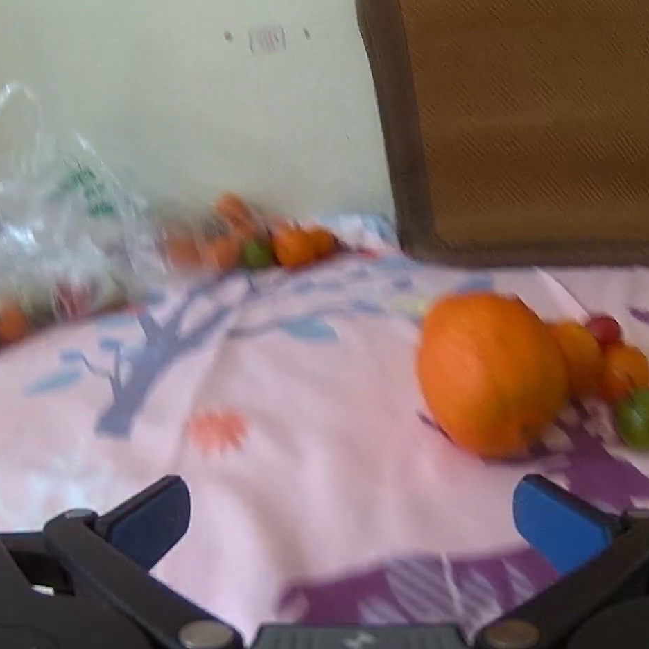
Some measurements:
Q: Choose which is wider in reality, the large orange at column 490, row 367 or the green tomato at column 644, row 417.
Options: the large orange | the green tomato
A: the large orange
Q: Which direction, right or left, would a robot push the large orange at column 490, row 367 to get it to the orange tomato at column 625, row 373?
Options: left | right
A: right
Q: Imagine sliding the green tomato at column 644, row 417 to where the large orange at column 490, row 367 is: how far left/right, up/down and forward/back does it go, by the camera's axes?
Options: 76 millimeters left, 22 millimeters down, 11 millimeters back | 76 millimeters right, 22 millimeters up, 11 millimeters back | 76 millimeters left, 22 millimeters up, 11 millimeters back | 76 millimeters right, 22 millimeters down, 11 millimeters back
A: 76 millimeters left, 22 millimeters up, 11 millimeters back
